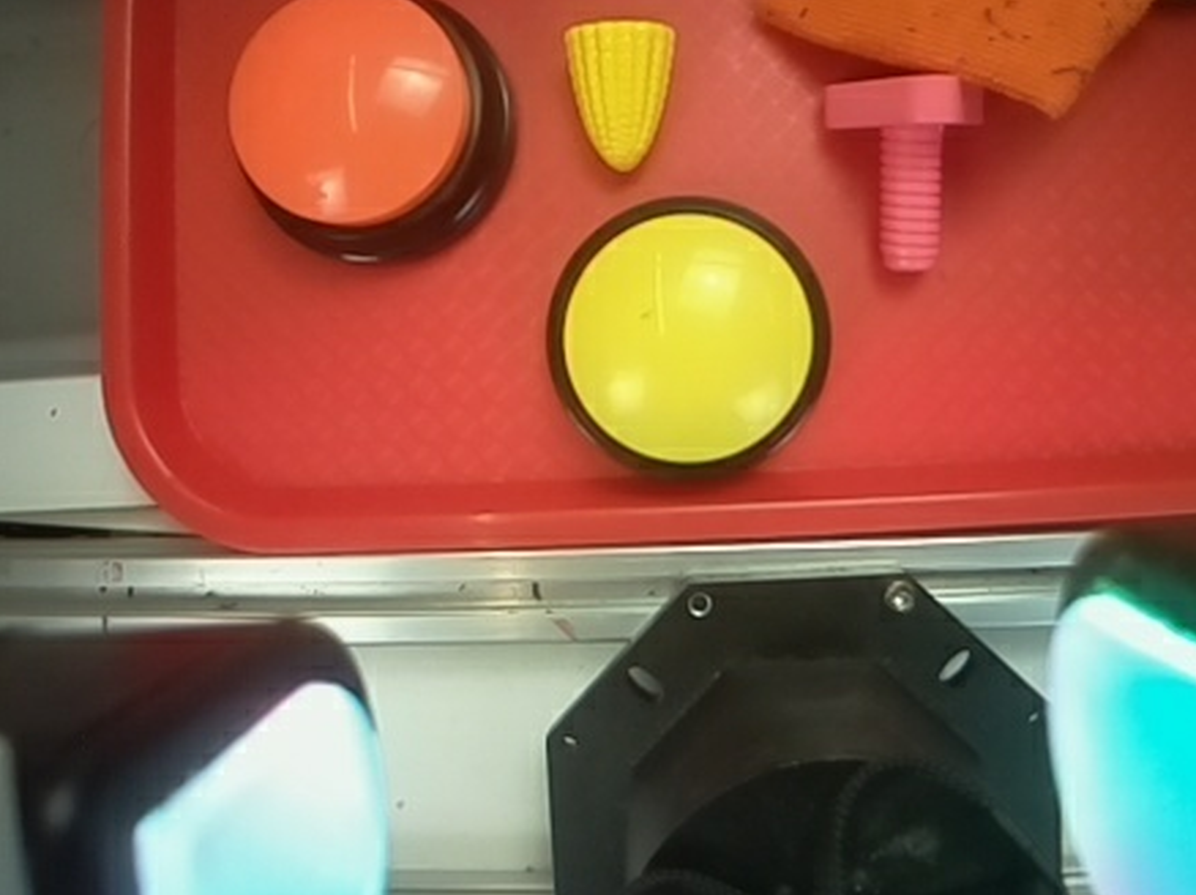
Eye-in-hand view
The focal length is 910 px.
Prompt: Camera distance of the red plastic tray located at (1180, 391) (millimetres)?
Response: 292 mm

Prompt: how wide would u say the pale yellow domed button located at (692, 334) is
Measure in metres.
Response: 0.082 m

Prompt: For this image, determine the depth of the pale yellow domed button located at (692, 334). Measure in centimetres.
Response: 25.3 cm

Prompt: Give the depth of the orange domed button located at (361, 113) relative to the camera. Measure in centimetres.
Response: 25.7 cm

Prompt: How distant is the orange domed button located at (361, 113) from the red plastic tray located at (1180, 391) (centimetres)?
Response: 26.9 cm

